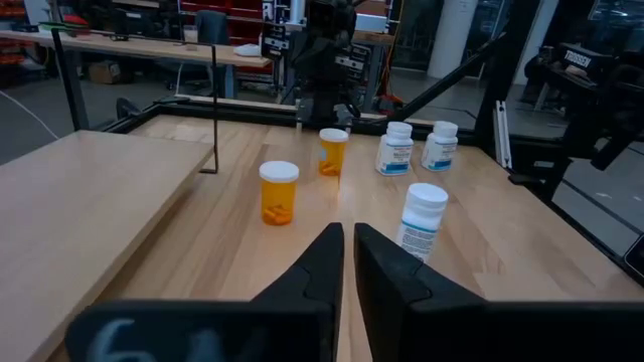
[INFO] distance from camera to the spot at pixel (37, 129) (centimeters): 260
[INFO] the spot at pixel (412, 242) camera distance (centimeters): 33
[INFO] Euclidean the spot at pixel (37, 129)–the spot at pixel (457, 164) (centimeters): 326
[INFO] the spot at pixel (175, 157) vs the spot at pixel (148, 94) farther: spot at pixel (148, 94)
